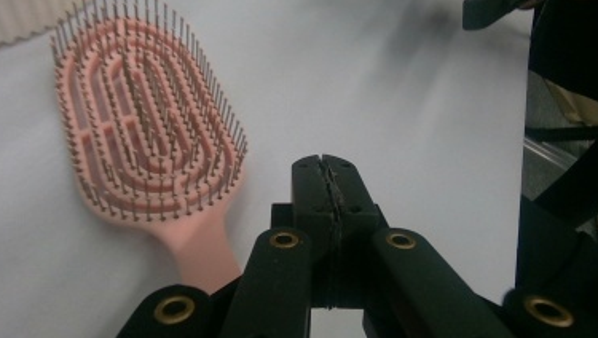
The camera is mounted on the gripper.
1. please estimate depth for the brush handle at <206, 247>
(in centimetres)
12.4 centimetres
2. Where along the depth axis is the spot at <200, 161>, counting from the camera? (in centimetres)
15.9 centimetres
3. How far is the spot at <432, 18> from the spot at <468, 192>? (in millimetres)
181 millimetres
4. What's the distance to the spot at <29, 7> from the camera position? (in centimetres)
16.3 centimetres
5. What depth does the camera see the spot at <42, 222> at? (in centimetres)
13.8 centimetres
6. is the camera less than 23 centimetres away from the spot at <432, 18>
no
